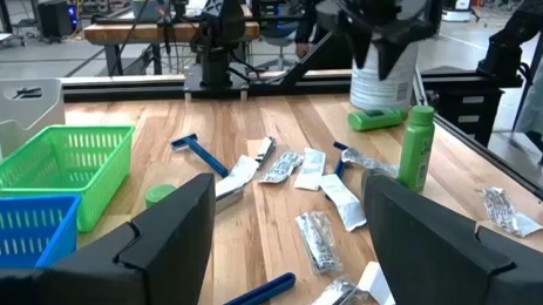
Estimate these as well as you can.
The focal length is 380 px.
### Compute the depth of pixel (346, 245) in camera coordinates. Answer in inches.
14.1 in

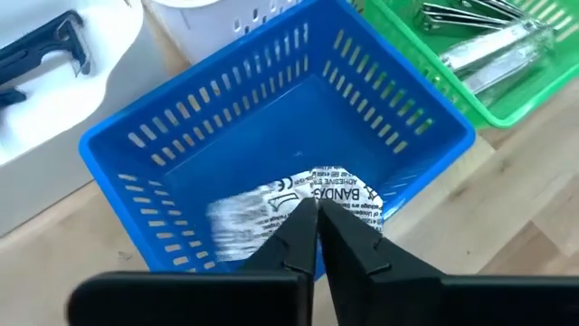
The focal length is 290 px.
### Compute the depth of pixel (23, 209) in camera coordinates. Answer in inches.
6.4 in

